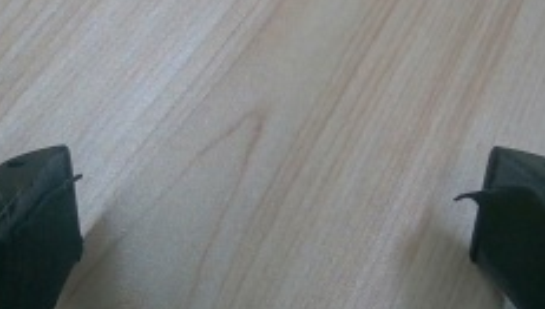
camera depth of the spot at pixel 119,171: 108 mm
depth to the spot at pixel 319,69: 124 mm
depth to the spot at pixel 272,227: 104 mm
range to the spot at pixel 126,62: 121 mm
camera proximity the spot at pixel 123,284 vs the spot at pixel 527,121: The spot at pixel 123,284
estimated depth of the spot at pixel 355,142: 115 mm
